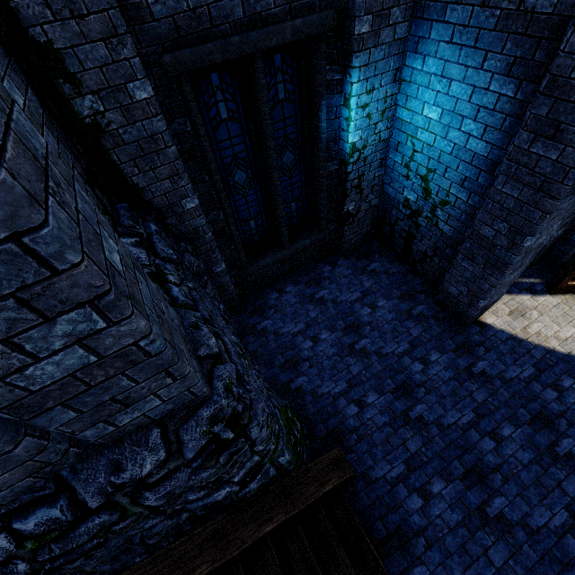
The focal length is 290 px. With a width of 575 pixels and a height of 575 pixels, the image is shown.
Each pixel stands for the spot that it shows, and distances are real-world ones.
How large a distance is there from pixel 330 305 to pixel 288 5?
16.2 ft

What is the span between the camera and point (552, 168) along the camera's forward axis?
3336 millimetres

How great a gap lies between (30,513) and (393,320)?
19.0 ft

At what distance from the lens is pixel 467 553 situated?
3.83 m

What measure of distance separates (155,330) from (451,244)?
5582 millimetres

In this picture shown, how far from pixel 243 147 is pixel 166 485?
15.5ft

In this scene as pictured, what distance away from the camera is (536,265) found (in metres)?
6.53

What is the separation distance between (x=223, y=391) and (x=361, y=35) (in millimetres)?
4886

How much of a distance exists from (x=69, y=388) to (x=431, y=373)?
548cm

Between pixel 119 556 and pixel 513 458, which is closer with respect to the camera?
pixel 119 556

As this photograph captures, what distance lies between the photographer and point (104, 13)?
2.70 meters

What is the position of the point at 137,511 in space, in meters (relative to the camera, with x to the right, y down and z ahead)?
(-1.27, 1.89, 2.43)

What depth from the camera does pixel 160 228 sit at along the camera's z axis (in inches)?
162

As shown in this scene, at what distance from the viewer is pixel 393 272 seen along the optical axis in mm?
6832

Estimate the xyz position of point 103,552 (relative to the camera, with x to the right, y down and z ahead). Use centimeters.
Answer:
(-167, 240, 261)

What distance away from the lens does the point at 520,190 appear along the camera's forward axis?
3.73 meters

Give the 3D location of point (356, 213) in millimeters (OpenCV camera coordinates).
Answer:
(1550, -1672, 6484)

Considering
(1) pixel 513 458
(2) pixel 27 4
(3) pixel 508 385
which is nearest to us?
(2) pixel 27 4

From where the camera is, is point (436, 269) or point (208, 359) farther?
point (436, 269)

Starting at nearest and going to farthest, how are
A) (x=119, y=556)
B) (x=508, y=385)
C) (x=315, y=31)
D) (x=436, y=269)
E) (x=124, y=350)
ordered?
1. (x=124, y=350)
2. (x=119, y=556)
3. (x=315, y=31)
4. (x=508, y=385)
5. (x=436, y=269)

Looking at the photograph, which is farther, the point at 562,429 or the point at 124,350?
the point at 562,429

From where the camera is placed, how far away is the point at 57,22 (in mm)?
2596

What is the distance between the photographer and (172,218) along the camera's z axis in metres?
4.39
